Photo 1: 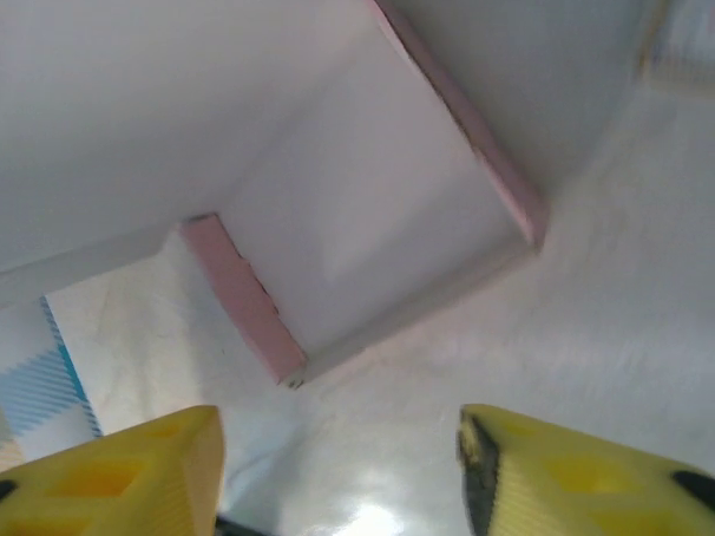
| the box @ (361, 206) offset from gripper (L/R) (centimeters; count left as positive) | -1.5 |
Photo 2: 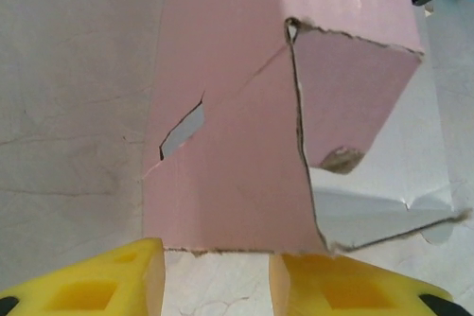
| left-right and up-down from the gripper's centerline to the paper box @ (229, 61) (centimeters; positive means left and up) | (-0.3, 4.8) |
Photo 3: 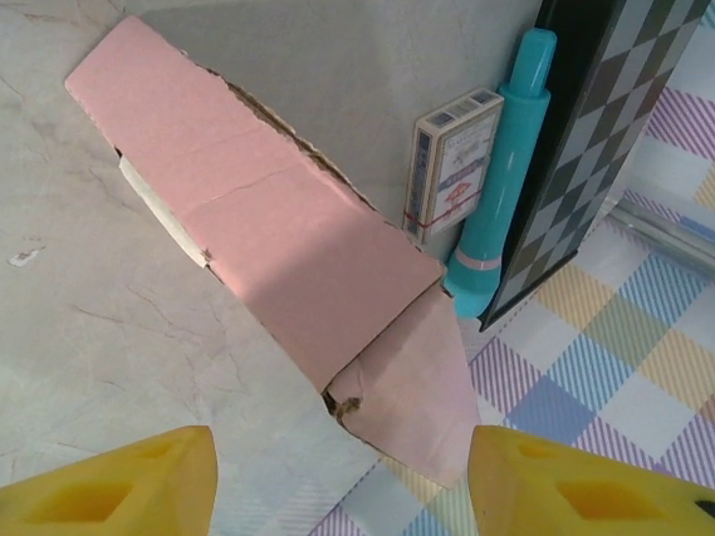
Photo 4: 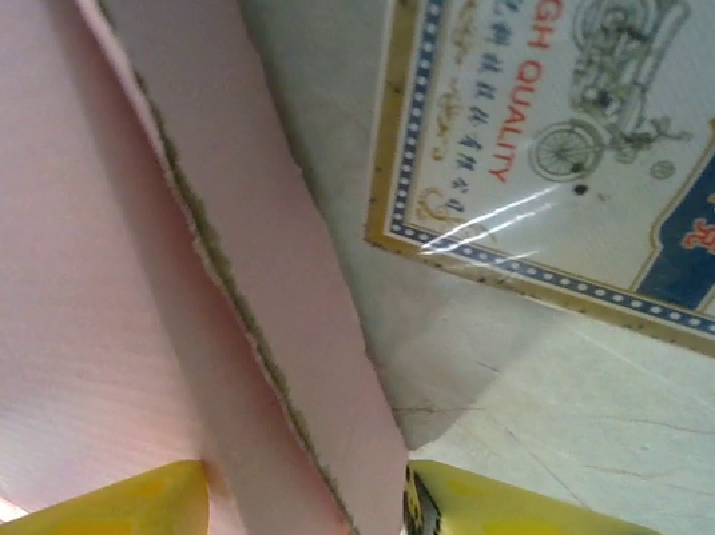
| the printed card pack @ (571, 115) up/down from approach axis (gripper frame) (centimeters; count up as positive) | 6.4 |
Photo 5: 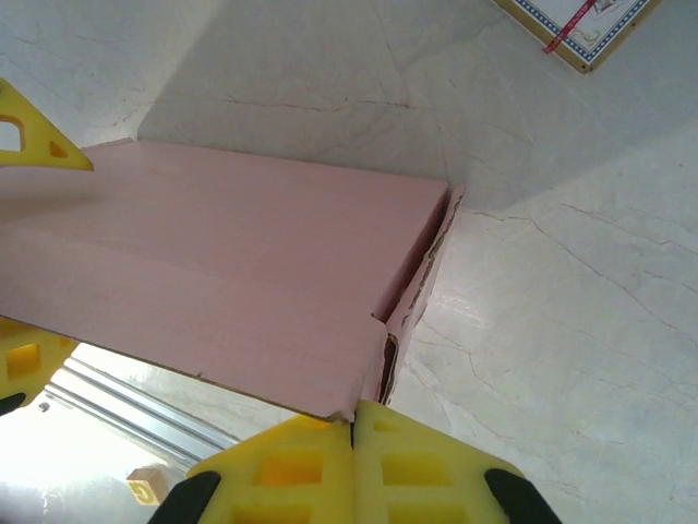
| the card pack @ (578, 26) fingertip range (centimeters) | 16.9 |
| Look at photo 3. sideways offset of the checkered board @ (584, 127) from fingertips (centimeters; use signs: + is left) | -17.4 |
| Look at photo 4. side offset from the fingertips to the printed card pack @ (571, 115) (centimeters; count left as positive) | -2.9 |
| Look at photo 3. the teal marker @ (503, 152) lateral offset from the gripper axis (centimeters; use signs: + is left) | -10.9 |
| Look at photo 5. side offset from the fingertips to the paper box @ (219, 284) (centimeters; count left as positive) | 3.5 |
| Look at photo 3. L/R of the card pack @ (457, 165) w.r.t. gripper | right |
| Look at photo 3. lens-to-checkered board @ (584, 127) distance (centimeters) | 34.6 |
